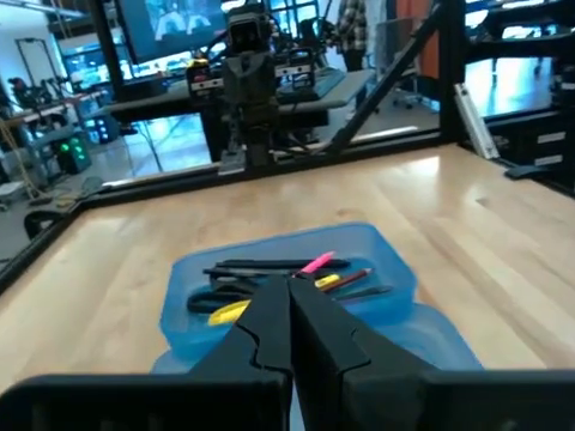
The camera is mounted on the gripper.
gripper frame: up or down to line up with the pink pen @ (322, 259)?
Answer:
down
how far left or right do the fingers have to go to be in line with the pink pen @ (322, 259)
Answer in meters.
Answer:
0.069 right
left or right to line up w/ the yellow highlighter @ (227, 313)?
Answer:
left
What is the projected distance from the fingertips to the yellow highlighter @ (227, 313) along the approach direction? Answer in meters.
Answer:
0.205
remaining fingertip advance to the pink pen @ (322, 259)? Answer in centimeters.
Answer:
26.8
